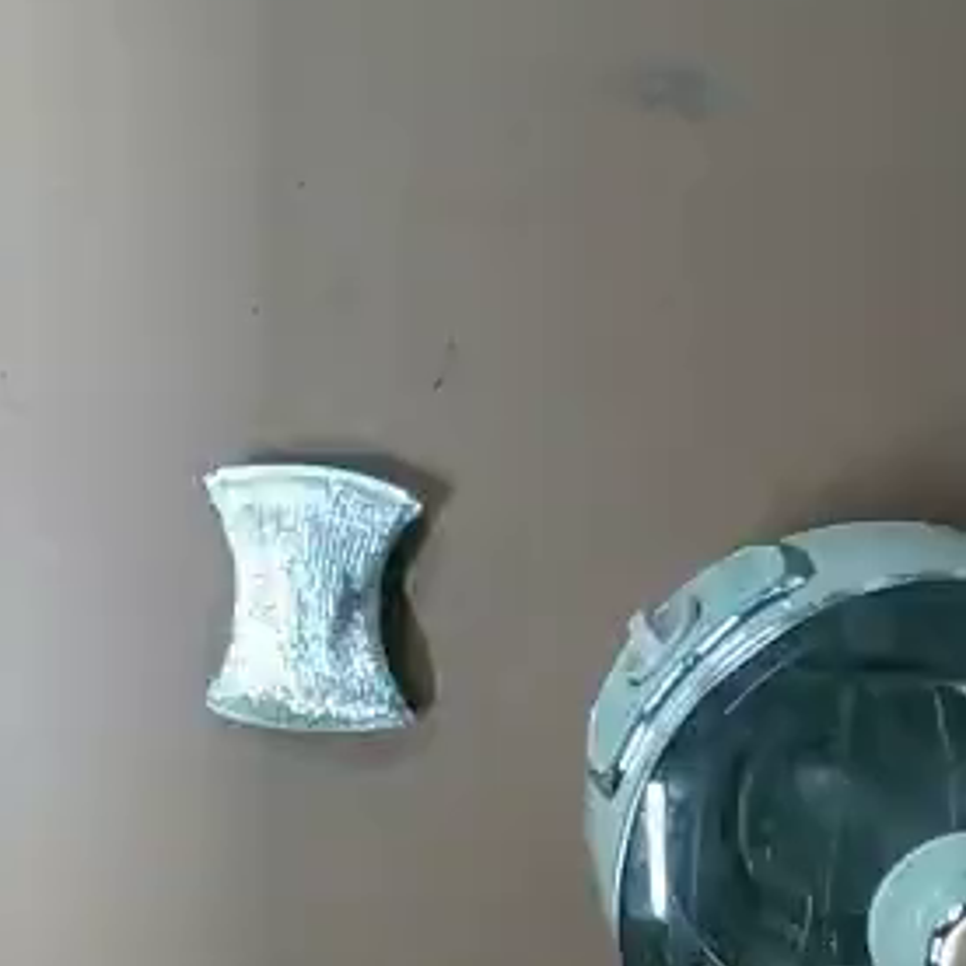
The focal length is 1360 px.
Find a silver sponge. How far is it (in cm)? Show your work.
Location: (313, 530)
Edges: (313, 467), (313, 729)
Span in the image = 729 - 467 = 262 px
Real span ≈ 11.8 cm
Distance from the camera = focal length * real span / span in the image = 1360 * 11.8 / 262 = 61.3 cm
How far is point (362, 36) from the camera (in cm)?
56.8
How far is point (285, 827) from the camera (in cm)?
63.3
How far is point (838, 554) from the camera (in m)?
0.516
